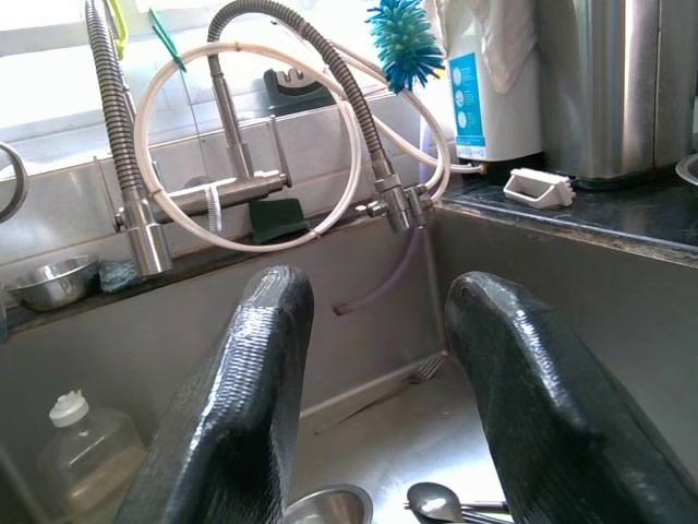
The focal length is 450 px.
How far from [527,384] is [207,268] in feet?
1.405

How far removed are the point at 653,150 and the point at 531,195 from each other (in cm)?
11.0

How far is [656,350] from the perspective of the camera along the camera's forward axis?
0.970 feet

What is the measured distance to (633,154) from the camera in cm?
38.6

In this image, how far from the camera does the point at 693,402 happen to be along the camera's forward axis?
0.282m

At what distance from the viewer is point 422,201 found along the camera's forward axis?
414 mm

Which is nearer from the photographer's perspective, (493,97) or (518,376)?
(518,376)

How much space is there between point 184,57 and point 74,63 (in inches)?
6.91

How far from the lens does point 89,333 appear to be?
422 mm

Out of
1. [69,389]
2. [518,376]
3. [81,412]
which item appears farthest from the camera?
[69,389]

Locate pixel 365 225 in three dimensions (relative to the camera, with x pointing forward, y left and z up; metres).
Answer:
(0.506, -0.015, 0.038)

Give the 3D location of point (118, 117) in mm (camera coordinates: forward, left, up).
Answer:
(276, 151, 90)

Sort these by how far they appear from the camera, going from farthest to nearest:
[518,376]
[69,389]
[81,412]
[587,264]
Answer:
[69,389], [81,412], [587,264], [518,376]

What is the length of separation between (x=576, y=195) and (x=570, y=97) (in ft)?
0.303

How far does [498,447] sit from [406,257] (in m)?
0.462

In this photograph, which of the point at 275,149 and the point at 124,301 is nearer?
the point at 124,301

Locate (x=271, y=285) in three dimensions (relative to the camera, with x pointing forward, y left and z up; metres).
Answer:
(0.082, 0.016, -0.005)

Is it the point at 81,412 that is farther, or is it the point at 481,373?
the point at 81,412

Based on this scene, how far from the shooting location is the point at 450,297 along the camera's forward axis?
10.3cm

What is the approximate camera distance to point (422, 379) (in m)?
0.556

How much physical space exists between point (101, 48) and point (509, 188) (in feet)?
1.200

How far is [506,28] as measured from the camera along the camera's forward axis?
16.69 inches

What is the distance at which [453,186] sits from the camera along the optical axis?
0.531 meters
